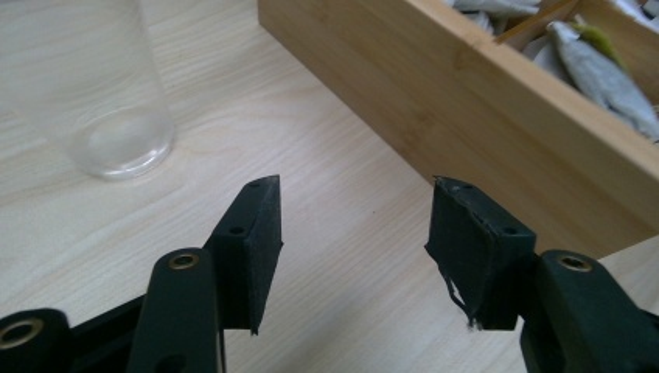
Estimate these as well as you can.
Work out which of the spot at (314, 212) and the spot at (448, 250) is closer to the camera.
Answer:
spot at (448, 250)
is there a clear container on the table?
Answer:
Yes, at the upper left.
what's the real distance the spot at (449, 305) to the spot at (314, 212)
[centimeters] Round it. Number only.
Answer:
7
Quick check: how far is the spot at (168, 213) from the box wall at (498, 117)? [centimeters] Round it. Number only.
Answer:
15
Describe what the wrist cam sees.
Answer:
Two black gripper jaws are open over a light wood-grain tabletop with nothing between them. A clear cup-like container stands at the upper left, and a wooden box runs along the upper right. The box has a divider and some pale packets or similar items inside.
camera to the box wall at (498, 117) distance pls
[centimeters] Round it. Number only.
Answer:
13
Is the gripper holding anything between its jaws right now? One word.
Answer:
No
